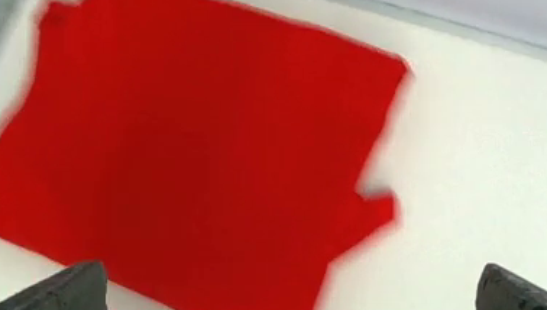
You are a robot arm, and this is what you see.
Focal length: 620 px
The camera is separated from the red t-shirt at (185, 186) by 0.42 m.
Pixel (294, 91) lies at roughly 0.44 m from the camera.
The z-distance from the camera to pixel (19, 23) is 0.47 m.
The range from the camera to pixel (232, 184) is 0.42 m.
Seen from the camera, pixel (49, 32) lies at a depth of 0.46 m.
